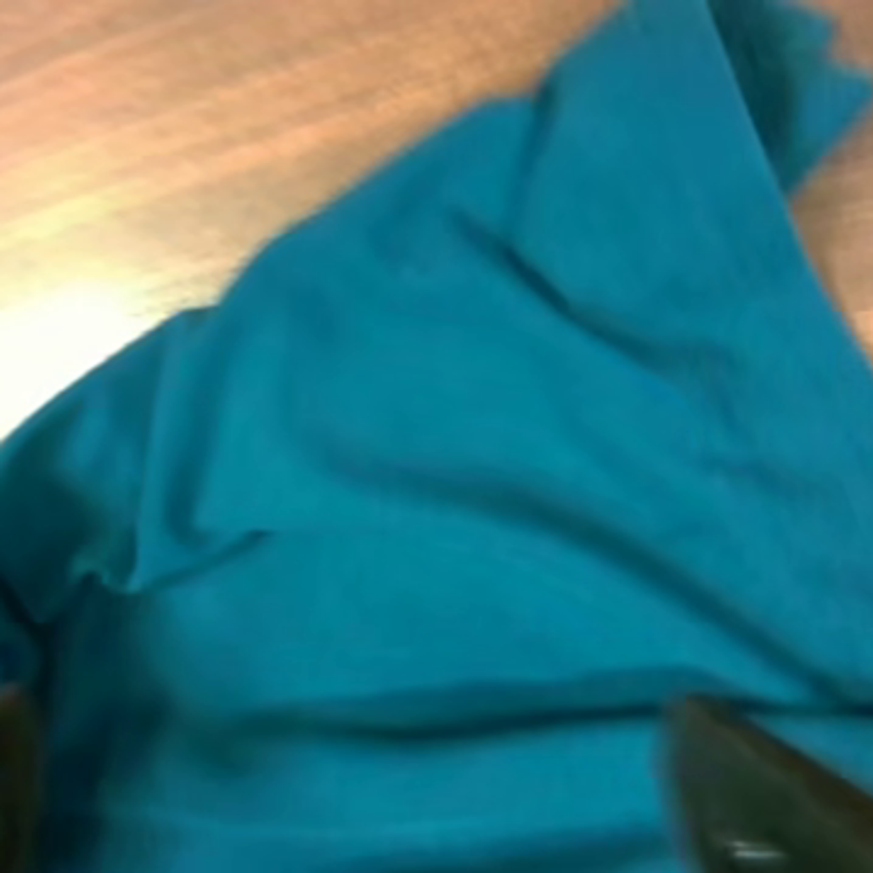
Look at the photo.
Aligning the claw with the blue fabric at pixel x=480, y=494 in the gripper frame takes 41 millimetres right and 70 millimetres down.
